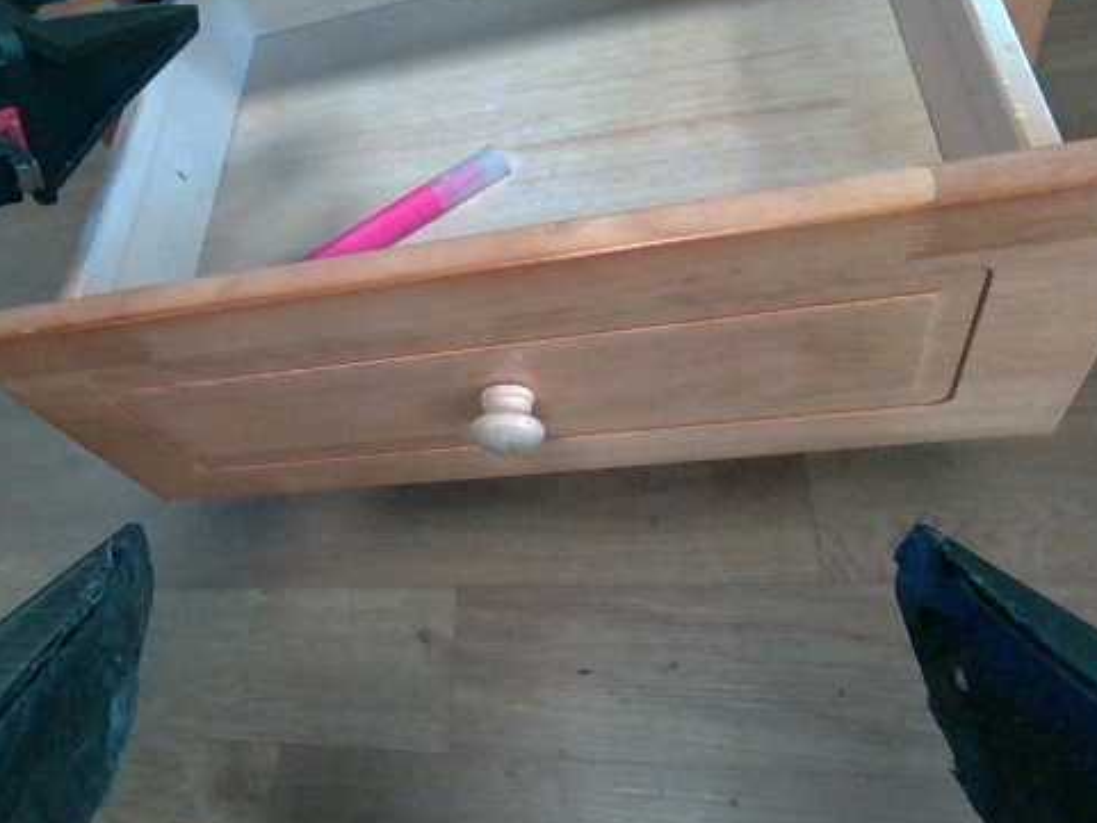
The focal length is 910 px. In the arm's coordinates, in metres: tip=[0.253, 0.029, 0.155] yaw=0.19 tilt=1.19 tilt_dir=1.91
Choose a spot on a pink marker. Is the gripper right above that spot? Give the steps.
Pink marker: pixel (409, 210)
Going straight down, the gripper lands: below the image
Gap right in the image ≈ -0.086 m
Gap up in the image ≈ 0.254 m
Image right, in the arm's axes = (cos(yaw), sin(yaw)) = (cos(0.19), sin(0.19)) = (0.982, 0.189)
Image up, in the arm's axes = (-sin(yaw), cos(yaw)) = (-0.189, 0.982)
Move = gap right · image right + gap up · image up = -0.086 · (0.982, 0.189) + 0.254 · (-0.189, 0.982) = (-0.132, 0.233) m
Target = tip + move = (0.253, 0.029) + (-0.132, 0.233) = (0.121, 0.262) m
Distance to move = √((-0.132)² + 0.233²) = 0.268 m
Lined up (within 0.02 m)? 0.268 ≥ 0.02, so no
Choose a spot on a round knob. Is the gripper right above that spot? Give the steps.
Round knob: pixel (507, 422)
Going straight down, the gripper lands: below the image
Gap right in the image ≈ -0.038 m
Gap up in the image ≈ 0.116 m
Image right, in the arm's axes = (cos(yaw), sin(yaw)) = (cos(0.19), sin(0.19)) = (0.982, 0.189)
Image up, in the arm's axes = (-sin(yaw), cos(yaw)) = (-0.189, 0.982)
Move = gap right · image right + gap up · image up = -0.038 · (0.982, 0.189) + 0.116 · (-0.189, 0.982) = (-0.059, 0.107) m
Target = tip + move = (0.253, 0.029) + (-0.059, 0.107) = (0.194, 0.136) m
Distance to move = √((-0.059)² + 0.107²) = 0.122 m
Lined up (within 0.02 m)? 0.122 ≥ 0.02, so no
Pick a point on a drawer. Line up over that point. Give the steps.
Drawer: pixel (726, 359)
Going straight down, the gripper lands: below the image
Gap right in the image ≈ 0.034 m
Gap up in the image ≈ 0.127 m
Image right, in the arm's axes = (cos(yaw), sin(yaw)) = (cos(0.19), sin(0.19)) = (0.982, 0.189)
Image up, in the arm's axes = (-sin(yaw), cos(yaw)) = (-0.189, 0.982)
Move = gap right · image right + gap up · image up = 0.034 · (0.982, 0.189) + 0.127 · (-0.189, 0.982) = (0.009, 0.131) m
Target = tip + move = (0.253, 0.029) + (0.009, 0.131) = (0.262, 0.160) m
Distance to move = √(0.009² + 0.131²) = 0.131 m
Lined up before the move (within 0.02 m)? 0.131 ≥ 0.02, so no
